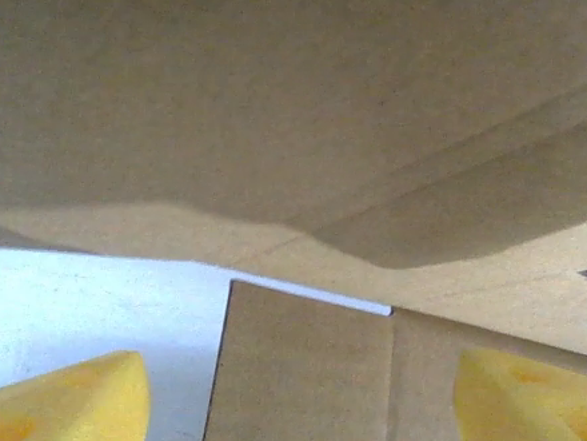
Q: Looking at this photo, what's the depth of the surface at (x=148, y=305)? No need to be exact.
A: Looking through the camera, the surface at (x=148, y=305) is about 202mm away.
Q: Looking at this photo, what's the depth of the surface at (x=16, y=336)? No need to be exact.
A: Looking through the camera, the surface at (x=16, y=336) is about 181mm away.
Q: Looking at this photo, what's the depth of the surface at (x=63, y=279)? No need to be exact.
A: Looking through the camera, the surface at (x=63, y=279) is about 192mm away.
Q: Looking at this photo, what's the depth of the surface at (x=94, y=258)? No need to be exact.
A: Looking through the camera, the surface at (x=94, y=258) is about 199mm away.
